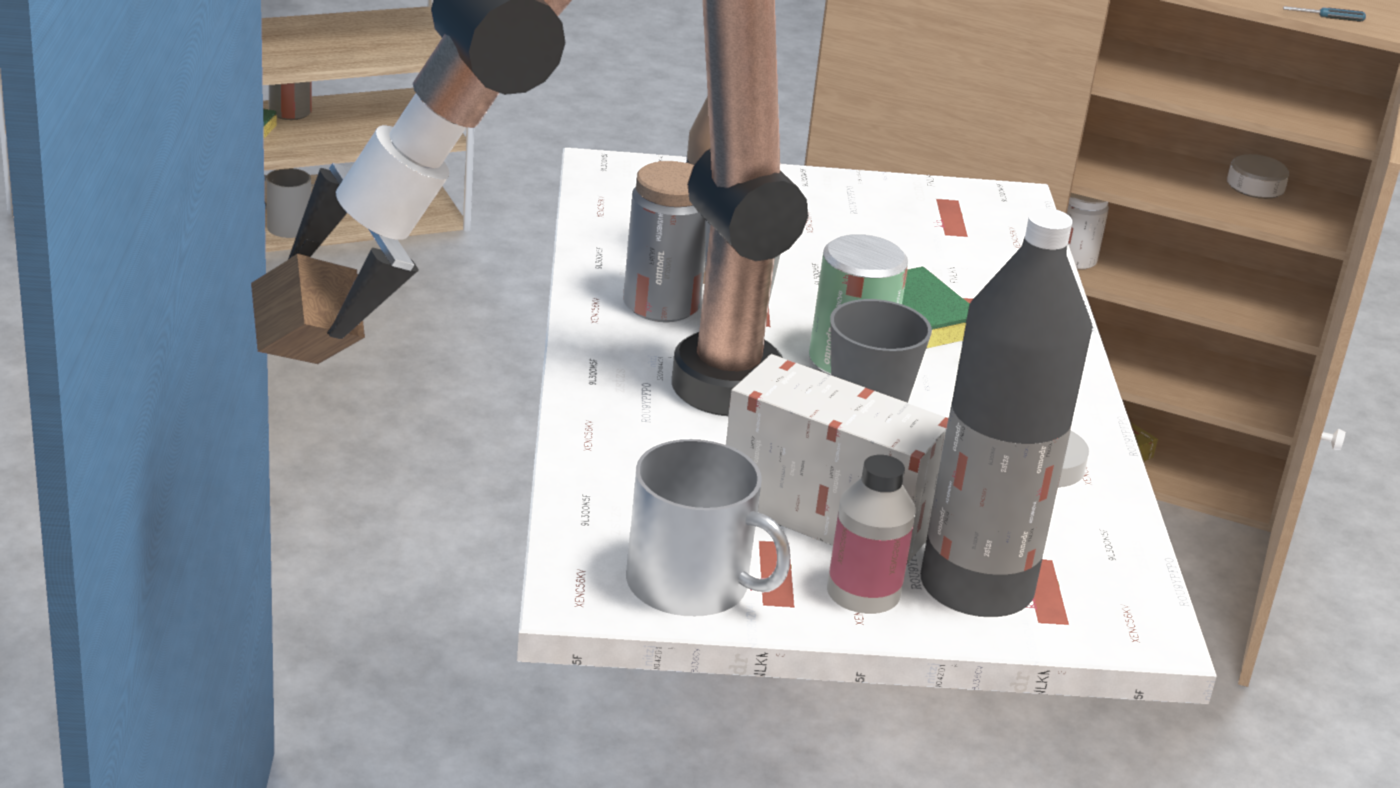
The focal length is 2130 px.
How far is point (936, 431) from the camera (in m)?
1.600
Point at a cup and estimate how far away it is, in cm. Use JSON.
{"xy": [878, 345], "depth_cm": 180.2}
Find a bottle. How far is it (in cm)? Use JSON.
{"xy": [872, 539], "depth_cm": 153.9}
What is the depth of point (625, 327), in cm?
189.8
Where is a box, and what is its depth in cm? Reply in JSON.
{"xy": [828, 444], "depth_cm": 160.2}
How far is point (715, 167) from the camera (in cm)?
169.7
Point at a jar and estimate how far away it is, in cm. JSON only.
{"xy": [664, 245], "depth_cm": 186.4}
